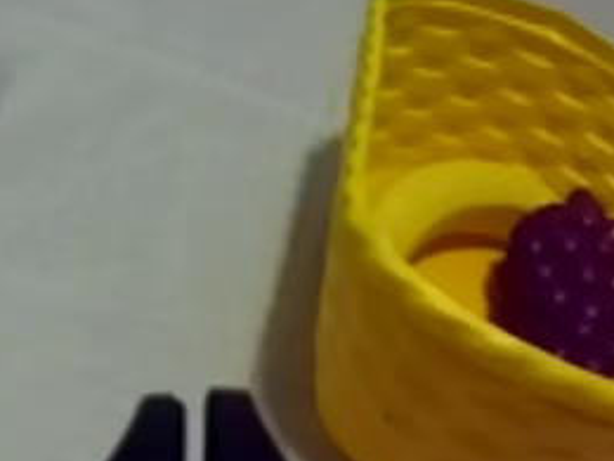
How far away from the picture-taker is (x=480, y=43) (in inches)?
15.82

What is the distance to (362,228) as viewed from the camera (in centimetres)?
25.8

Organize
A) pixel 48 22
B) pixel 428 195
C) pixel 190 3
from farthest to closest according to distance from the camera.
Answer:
pixel 190 3, pixel 48 22, pixel 428 195

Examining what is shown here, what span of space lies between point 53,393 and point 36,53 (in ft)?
0.66

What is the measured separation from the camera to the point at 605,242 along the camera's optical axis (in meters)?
0.38

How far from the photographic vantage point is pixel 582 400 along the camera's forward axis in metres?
0.24

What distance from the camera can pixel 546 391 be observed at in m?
0.24

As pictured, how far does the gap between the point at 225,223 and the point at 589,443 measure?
0.19 m

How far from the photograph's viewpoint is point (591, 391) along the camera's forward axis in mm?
241

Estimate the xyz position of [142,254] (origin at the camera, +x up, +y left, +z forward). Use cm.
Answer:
(-1.0, 6.6, 36.5)

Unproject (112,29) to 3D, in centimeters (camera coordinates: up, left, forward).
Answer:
(10.5, 10.1, 46.7)

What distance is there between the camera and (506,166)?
427 millimetres

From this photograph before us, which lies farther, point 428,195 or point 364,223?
point 428,195

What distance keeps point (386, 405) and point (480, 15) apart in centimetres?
19.4

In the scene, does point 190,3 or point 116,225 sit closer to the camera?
point 116,225

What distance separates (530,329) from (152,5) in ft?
0.90

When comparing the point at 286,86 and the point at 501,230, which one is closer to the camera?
the point at 501,230

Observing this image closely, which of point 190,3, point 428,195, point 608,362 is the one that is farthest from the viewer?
point 190,3

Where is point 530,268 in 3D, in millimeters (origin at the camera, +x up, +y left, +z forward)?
(-16, -92, 373)

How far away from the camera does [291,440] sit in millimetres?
322

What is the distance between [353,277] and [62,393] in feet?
0.37

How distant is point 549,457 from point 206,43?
30.0 cm

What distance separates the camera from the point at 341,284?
280 mm
